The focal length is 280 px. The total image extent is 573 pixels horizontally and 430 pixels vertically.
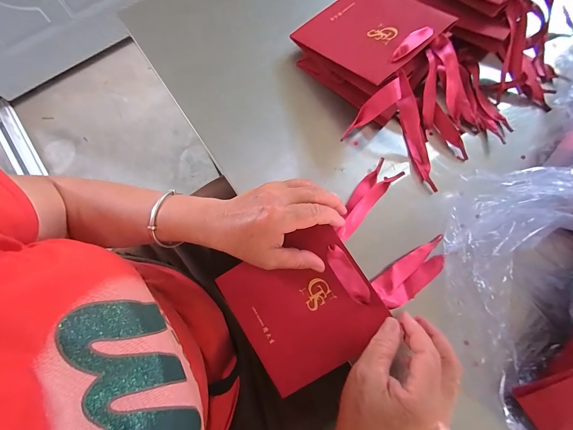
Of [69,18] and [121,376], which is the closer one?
[121,376]

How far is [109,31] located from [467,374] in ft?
5.22

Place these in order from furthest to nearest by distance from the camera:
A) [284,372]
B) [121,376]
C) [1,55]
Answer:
[1,55] > [284,372] > [121,376]

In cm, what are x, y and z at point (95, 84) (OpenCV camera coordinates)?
(-86.4, -58.8, 127.4)

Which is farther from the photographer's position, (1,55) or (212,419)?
(1,55)

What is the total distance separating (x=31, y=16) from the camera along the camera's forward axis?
37.88 inches

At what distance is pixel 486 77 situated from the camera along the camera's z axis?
401 millimetres

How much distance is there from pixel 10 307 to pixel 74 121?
4.439ft

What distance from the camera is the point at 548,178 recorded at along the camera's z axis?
0.948 feet

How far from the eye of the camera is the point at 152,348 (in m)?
0.24

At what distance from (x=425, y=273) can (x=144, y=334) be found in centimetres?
28.3

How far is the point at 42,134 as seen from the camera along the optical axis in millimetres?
1184

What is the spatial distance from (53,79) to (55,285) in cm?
146.0

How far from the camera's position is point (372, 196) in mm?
325

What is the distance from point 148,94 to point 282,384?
128.9cm

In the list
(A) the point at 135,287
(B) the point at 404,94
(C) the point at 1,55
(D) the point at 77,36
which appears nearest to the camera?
(A) the point at 135,287

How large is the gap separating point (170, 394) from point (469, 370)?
0.30 m

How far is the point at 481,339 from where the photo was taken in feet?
0.96

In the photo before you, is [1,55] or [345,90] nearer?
[345,90]

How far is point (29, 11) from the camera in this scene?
3.112 ft

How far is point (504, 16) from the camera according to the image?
1.137 ft

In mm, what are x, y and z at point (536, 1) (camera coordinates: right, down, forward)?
(336, -288, 379)

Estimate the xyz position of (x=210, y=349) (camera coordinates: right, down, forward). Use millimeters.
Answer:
(-96, 169, 354)
